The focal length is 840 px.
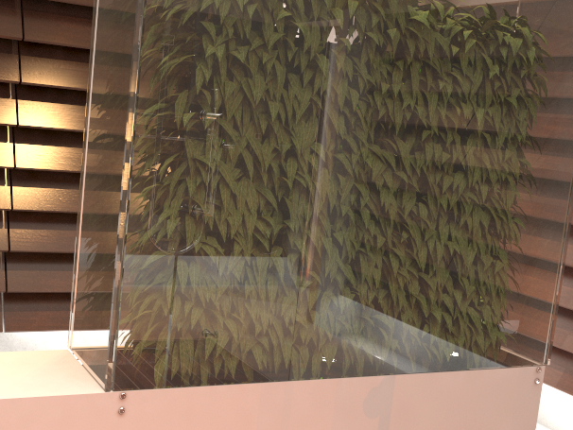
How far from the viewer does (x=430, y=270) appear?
2397 millimetres

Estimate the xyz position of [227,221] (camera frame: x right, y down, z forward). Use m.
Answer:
(-0.15, 0.02, 2.06)

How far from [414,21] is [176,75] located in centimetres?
69

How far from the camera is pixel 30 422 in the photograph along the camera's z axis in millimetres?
1897

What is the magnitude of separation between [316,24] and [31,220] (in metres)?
2.20

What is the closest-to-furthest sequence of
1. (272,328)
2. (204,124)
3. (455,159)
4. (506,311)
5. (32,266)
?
(204,124) → (272,328) → (455,159) → (506,311) → (32,266)

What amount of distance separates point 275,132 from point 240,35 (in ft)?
0.83

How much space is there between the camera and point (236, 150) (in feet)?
6.70

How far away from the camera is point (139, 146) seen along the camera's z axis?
1.92 m

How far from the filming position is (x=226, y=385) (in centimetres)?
213

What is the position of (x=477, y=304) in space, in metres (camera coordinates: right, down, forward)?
(0.56, 0.26, 2.50)

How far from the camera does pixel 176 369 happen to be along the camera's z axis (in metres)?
2.05

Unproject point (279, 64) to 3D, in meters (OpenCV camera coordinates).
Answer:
(-0.02, -0.37, 2.07)

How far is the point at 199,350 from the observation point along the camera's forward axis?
6.81 ft

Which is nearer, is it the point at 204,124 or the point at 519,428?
the point at 204,124

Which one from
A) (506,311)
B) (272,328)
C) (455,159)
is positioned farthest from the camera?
(506,311)

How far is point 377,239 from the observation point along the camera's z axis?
2.29 meters

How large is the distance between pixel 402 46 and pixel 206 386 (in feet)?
3.34

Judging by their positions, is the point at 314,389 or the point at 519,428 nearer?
the point at 314,389

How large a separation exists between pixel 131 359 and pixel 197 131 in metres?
0.57

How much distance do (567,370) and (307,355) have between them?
2101 millimetres

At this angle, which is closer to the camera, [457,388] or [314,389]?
[314,389]

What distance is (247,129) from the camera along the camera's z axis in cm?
205
